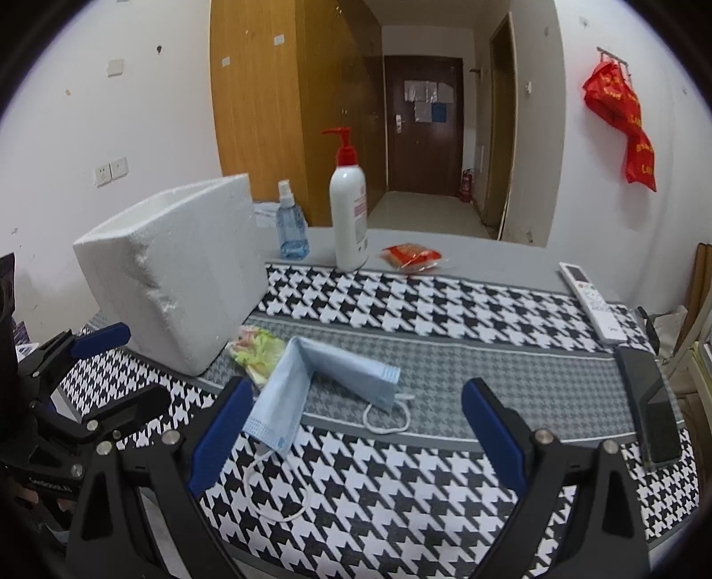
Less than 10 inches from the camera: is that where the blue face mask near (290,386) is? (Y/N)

Y

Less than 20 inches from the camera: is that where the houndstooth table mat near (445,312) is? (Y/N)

Y

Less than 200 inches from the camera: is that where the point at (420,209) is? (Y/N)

Y

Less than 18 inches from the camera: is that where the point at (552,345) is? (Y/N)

Y

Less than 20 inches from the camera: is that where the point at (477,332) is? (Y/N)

Y

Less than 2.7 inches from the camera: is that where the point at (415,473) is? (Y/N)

N

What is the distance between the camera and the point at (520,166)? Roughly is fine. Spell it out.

Fifty-five inches

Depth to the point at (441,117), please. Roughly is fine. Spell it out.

One hundred twelve inches

